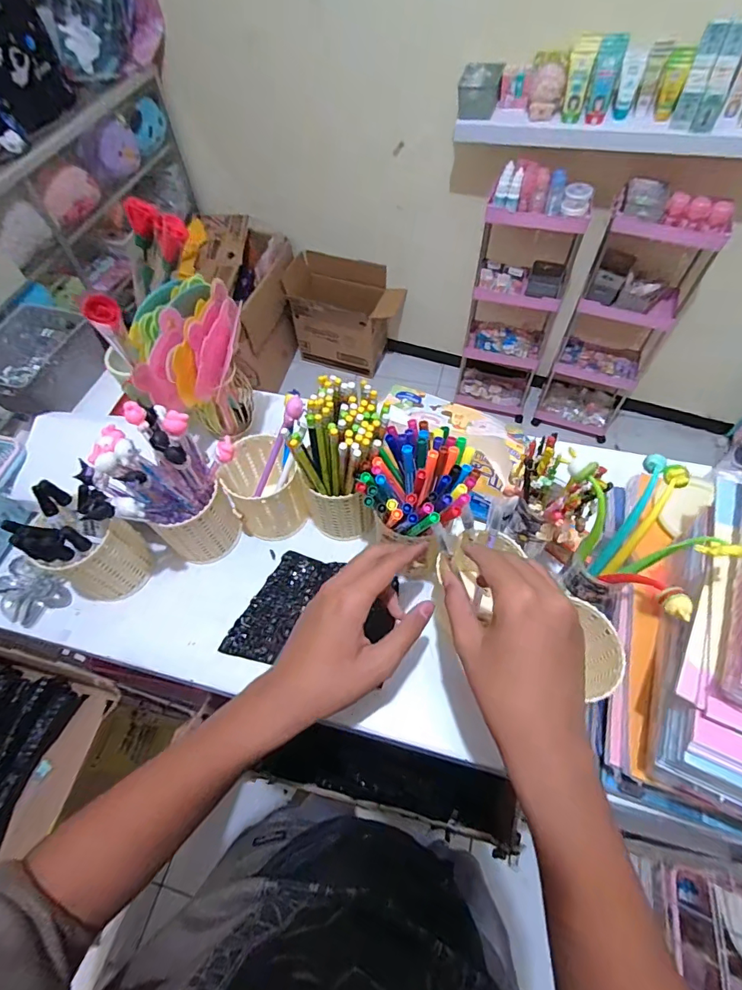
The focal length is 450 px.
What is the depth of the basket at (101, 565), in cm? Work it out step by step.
Edge pixels: (34, 561), (154, 566)
True size: about 13.0 cm
Size in pixels = sqrt((154 - 34)^2 + (566 - 561)^2) = 120 px
Distance = focal length * true size / size in pixels = 450 * 13.0 / 120 = 48.8 cm
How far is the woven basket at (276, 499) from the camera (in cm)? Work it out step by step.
Edge pixels: (238, 440), (290, 537)
True size: about 12.6 cm
Size in pixels = sqrt((290 - 238)^2 + (537 - 440)^2) = 110 px
Distance = focal length * true size / size in pixels = 450 * 12.6 / 110 = 51.5 cm
